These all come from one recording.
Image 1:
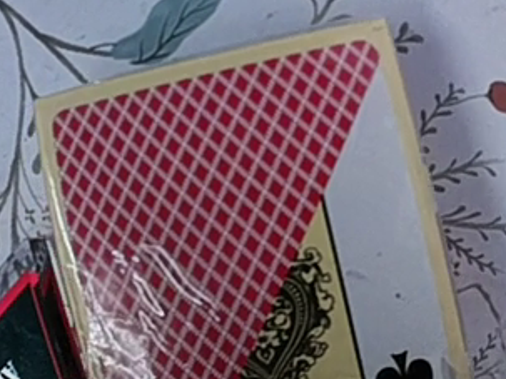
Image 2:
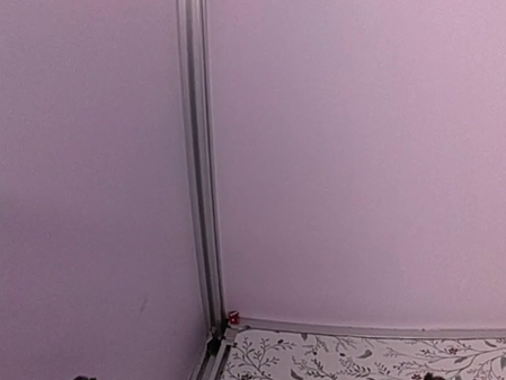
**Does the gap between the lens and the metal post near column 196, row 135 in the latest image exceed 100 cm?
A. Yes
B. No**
B. No

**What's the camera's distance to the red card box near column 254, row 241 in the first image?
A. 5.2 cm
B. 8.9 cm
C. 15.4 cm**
B. 8.9 cm

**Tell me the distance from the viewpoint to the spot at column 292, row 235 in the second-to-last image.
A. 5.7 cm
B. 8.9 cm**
B. 8.9 cm

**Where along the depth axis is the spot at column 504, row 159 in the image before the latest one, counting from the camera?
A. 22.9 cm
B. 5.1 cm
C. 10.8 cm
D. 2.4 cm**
C. 10.8 cm

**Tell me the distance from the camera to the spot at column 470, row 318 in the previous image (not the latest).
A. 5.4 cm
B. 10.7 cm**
B. 10.7 cm

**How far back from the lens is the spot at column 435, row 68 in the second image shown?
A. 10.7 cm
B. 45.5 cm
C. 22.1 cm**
B. 45.5 cm

